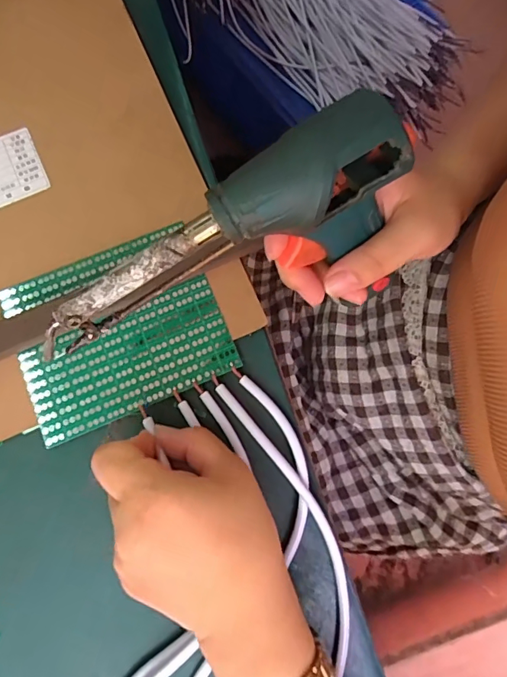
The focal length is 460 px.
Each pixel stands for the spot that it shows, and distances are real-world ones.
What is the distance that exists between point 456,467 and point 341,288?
0.190 metres

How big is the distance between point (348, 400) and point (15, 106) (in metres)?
0.336

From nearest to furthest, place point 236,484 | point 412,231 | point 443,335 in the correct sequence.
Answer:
point 412,231
point 236,484
point 443,335

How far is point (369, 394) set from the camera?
1.227ft

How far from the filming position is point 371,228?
0.783ft

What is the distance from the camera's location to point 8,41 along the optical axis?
0.295 metres

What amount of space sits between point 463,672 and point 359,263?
0.896m

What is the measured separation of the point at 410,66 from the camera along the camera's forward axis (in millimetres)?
802

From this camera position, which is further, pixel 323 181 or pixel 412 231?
pixel 412 231

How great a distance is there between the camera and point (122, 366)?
292 millimetres

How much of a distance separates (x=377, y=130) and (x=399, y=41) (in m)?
0.812

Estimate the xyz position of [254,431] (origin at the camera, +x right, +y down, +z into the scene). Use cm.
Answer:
(0.0, 5.3, 28.9)

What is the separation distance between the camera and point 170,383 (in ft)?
0.965

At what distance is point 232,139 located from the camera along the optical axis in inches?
35.08

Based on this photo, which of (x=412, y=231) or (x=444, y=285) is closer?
(x=412, y=231)

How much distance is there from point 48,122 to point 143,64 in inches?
3.18

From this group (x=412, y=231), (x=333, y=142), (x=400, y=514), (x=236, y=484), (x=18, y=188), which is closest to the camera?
(x=333, y=142)

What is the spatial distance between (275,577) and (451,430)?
183 mm

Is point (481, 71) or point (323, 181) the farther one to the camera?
point (481, 71)

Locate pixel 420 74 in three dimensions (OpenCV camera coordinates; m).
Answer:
(0.314, -0.500, 0.805)

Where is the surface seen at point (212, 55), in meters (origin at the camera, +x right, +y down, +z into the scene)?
(-0.079, -0.542, 0.795)

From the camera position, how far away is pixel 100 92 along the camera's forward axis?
0.995 feet

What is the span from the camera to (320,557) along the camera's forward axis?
29.9 centimetres
